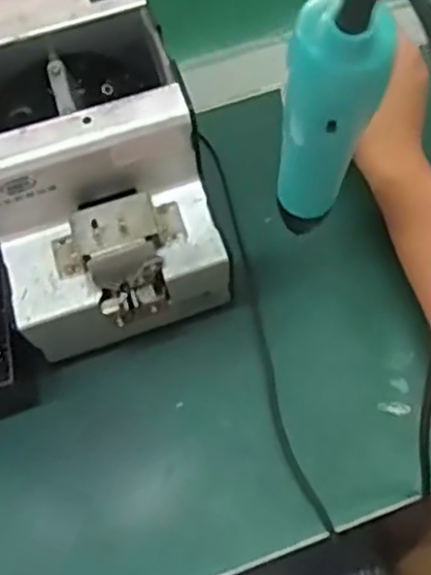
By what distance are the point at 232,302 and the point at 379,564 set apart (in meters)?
0.274

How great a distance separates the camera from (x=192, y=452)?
44.7 cm

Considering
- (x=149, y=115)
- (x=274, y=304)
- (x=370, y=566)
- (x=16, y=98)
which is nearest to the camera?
(x=149, y=115)

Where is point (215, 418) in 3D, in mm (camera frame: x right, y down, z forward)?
(0, 78, 446)

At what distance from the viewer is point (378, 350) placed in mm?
464

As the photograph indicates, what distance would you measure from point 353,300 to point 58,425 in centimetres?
20.7

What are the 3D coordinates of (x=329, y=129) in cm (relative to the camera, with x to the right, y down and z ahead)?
(4.5, -6.2, 26.4)

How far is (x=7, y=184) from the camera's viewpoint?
35.4cm

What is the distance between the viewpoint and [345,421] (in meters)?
0.444

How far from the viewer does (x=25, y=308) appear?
0.387 metres

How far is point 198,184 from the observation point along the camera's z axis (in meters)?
0.409

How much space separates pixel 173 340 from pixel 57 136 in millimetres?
166

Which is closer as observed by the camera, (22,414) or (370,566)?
(22,414)

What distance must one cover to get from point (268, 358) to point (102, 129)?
185mm

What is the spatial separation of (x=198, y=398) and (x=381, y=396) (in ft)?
0.375

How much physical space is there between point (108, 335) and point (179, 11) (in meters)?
0.571

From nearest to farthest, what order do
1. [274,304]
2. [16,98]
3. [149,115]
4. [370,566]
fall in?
[149,115], [16,98], [274,304], [370,566]

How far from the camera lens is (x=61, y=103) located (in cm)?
37.3

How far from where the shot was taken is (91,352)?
45.6cm

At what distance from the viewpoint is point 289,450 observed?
43.3 cm

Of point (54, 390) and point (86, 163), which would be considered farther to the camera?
point (54, 390)

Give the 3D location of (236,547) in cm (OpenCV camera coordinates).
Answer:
(1.2, 14.6, 43.3)
